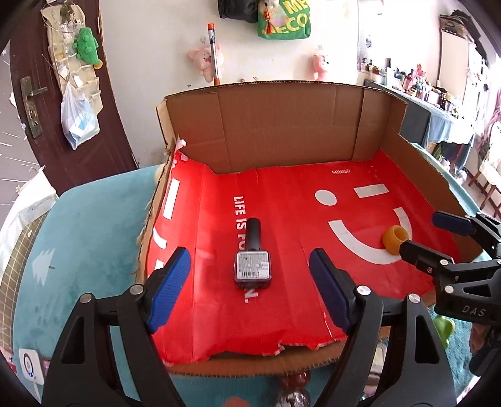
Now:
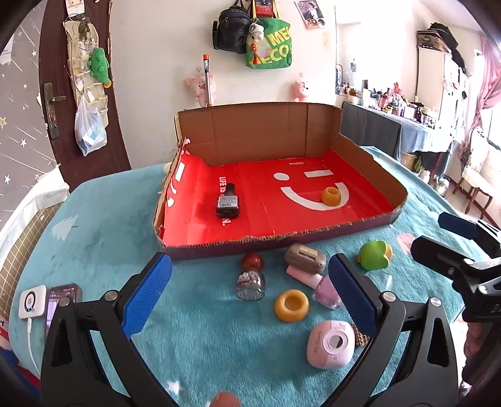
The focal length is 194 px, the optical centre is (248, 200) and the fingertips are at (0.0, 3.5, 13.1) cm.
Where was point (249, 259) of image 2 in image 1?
[292, 379]
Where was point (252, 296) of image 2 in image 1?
out of view
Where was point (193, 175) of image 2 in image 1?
[193, 200]
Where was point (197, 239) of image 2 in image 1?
[206, 336]
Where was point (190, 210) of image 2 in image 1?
[191, 277]
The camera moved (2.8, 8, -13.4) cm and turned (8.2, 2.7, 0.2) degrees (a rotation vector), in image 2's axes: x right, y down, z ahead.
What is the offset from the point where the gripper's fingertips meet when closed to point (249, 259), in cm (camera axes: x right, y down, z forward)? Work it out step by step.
Match in image 1: (292, 379)
Lens distortion: too large to triangulate
Estimated depth ≈ 21.1 cm
Right of the camera ≈ 0.0 cm
Down from the camera ≈ 6.6 cm
Offset = (right, down, depth) - fingertips = (0.0, 6.6, 21.1) - (0.0, 3.5, 13.1) = (0.0, 3.1, 8.0) cm
Between the fingers? no
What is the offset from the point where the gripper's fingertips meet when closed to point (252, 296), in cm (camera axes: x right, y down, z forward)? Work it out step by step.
Match in image 1: out of view, so can't triangulate
Estimated depth ≈ 18.5 cm
Right of the camera ≈ 0.4 cm
Down from the camera ≈ 10.2 cm
Offset = (right, down, depth) - fingertips = (0.4, 10.2, 18.5) - (0.0, 3.5, 13.1) = (0.4, 6.7, 5.4) cm
Between the fingers? no
